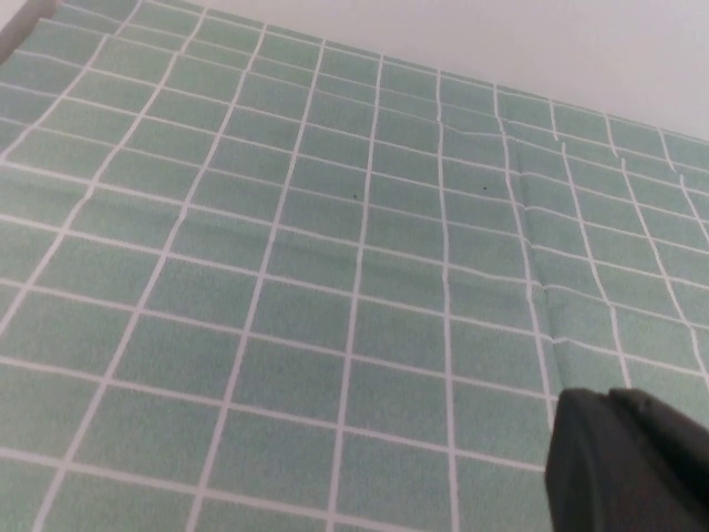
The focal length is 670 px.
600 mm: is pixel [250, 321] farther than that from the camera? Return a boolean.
False
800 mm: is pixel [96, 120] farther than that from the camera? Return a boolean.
False
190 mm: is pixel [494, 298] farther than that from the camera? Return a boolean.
True
